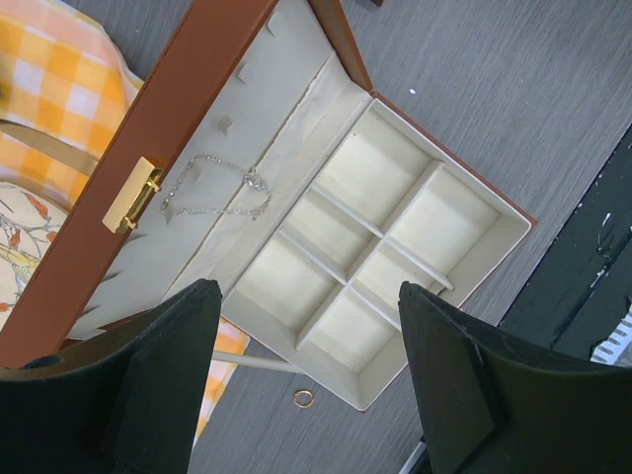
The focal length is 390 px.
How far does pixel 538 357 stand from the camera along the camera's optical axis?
74 millimetres

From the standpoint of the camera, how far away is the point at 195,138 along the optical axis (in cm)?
18.2

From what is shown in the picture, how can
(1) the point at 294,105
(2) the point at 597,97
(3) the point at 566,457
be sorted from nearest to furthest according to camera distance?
1. (3) the point at 566,457
2. (1) the point at 294,105
3. (2) the point at 597,97

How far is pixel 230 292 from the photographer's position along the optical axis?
1.098ft

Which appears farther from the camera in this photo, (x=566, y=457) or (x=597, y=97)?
(x=597, y=97)

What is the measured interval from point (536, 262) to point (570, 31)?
0.209m

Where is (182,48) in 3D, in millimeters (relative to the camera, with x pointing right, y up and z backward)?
(-51, 71, -145)

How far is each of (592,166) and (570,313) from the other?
147 mm

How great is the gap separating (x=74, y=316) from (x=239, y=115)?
12.4 cm

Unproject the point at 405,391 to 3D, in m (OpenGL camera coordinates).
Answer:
(0.096, -0.165, -0.419)

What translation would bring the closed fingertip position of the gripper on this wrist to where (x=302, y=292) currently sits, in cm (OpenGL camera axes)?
(-1.1, -3.6, -24.2)

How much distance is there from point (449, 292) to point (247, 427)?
0.271 metres

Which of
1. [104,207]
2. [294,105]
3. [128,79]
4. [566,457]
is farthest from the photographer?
[128,79]

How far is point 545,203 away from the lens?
367 mm

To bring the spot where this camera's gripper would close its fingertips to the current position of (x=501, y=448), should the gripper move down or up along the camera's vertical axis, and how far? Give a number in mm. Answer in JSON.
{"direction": "down", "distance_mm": 20}

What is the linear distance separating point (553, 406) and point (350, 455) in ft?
1.463

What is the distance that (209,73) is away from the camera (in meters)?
0.143

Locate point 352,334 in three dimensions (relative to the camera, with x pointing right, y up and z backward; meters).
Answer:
(0.036, -0.098, -0.400)

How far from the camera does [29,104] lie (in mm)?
357

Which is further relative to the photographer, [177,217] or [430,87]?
[430,87]

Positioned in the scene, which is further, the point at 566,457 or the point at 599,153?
the point at 599,153

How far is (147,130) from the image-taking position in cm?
15.1

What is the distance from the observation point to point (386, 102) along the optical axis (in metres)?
0.296

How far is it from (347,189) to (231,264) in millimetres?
127

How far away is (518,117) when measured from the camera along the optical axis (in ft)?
1.148

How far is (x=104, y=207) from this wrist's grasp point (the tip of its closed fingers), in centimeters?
9.0

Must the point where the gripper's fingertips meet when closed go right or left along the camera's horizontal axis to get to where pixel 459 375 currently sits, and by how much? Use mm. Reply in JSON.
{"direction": "right", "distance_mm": 36}
